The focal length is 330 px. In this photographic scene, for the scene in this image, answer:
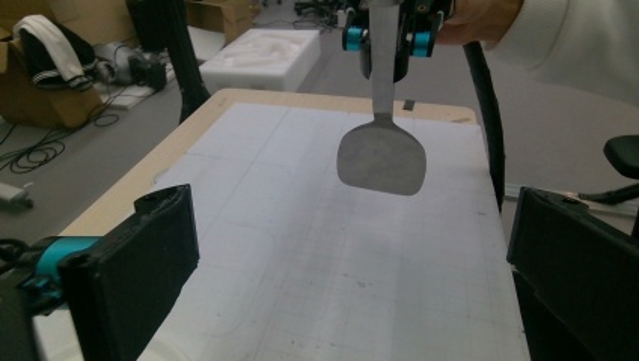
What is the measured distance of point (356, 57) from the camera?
2.627 metres

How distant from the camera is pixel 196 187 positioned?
50.1 centimetres

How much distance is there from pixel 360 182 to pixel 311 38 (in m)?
2.342

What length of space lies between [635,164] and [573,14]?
0.267m

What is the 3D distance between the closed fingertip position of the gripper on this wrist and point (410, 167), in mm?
221

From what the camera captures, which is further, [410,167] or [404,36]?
[410,167]

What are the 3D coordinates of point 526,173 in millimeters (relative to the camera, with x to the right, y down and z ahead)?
(928, -25, 1440)

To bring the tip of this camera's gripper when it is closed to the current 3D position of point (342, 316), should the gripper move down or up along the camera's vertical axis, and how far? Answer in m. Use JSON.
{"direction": "down", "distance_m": 0.134}

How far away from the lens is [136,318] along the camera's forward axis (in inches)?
2.47

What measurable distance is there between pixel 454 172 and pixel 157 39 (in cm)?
301.1

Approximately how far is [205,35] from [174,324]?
8.541ft

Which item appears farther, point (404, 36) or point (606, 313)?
point (404, 36)

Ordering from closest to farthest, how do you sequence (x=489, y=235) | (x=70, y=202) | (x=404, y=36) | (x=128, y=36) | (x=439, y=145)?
(x=404, y=36), (x=489, y=235), (x=439, y=145), (x=70, y=202), (x=128, y=36)

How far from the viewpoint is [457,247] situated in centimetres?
39.5

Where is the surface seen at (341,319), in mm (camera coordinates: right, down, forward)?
(24, 143, 330)

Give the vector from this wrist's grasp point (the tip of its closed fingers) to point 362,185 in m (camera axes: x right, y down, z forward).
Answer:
(0.036, 0.000, 0.235)

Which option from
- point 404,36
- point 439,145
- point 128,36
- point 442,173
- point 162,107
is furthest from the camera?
point 128,36

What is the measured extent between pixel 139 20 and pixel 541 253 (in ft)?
10.985

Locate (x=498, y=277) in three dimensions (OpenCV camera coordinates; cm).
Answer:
(20.0, 10.9, 36.0)

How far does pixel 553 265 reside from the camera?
76 millimetres

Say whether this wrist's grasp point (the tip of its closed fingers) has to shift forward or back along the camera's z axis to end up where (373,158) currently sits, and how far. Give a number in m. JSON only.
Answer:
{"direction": "forward", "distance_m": 0.210}

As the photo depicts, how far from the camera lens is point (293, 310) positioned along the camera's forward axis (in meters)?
0.340

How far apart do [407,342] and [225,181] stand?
13.39 inches

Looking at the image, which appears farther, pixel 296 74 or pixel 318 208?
pixel 296 74

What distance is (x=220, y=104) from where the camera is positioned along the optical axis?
29.05 inches

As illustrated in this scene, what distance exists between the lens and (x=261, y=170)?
0.525 m

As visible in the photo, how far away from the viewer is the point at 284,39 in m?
2.404
